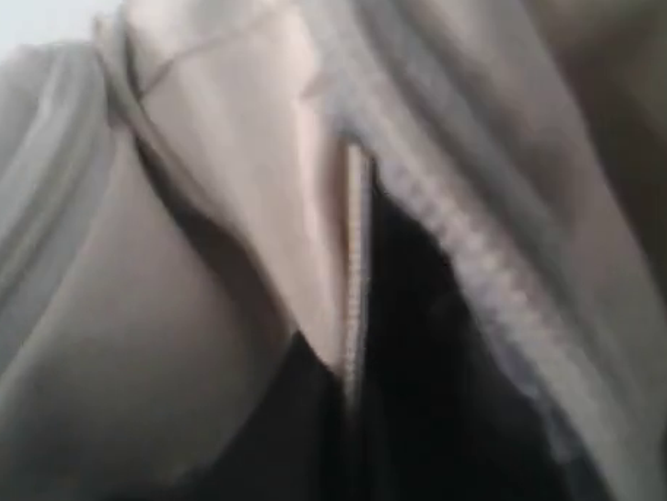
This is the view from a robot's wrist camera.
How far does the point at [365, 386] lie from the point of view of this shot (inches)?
The depth is 4 in.
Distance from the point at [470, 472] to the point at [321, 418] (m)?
It comes to 0.02 m.
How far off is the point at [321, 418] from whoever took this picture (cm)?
Roughly 9 cm.
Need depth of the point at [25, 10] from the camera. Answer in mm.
Looks like 247 mm.
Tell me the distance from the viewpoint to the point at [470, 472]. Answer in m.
Roughly 0.08 m.
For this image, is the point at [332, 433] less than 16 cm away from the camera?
yes
